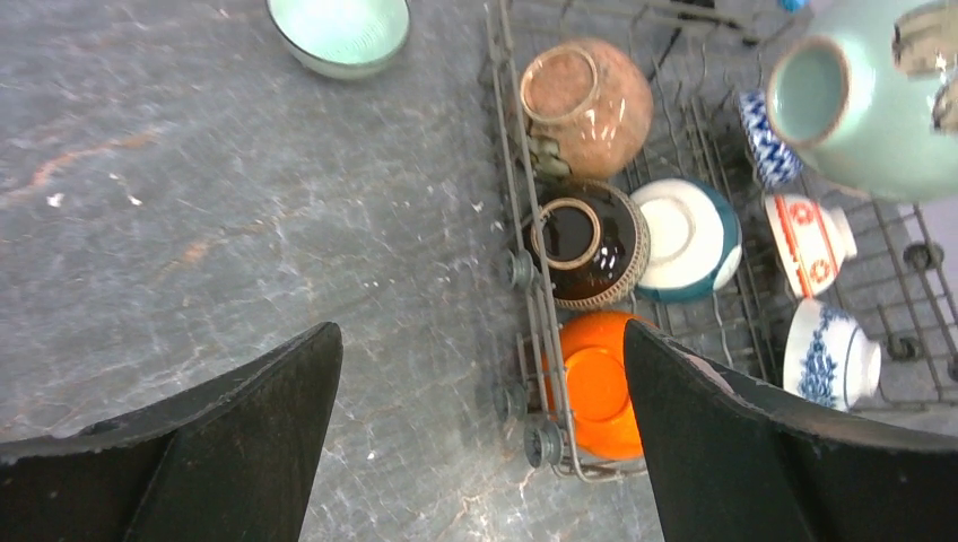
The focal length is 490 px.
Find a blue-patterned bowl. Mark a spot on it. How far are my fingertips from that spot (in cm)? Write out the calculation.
Where the fingertips would meet: pixel (480, 333), depth ≈ 14.9 cm
Blue-patterned bowl: pixel (776, 160), depth ≈ 48.3 cm
Forward = object depth - fingertip depth = 48.3 - 14.9 = 33.4 cm
Right of the fingertips ≈ 29.1 cm
Down from the fingertips ≈ -13.0 cm
Distance = √(forward² + right² + down²) = √(33.4² + 29.1² + (-13.0)²) = 46.2 cm
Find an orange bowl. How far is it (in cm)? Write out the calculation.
Pixel: (593, 333)
Edges: (598, 457), (604, 311)
Size in the image = √((604 - 598)² + (457 - 311)²) = 146 px
Real size ≈ 10.8 cm
Distance = focal length × real size / size in the image = 490 × 10.8 / 146 = 36.2 cm
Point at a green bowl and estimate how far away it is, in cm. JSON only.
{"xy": [343, 36], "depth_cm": 41.8}
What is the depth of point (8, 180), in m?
0.335
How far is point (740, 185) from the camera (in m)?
0.556
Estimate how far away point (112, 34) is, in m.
0.384
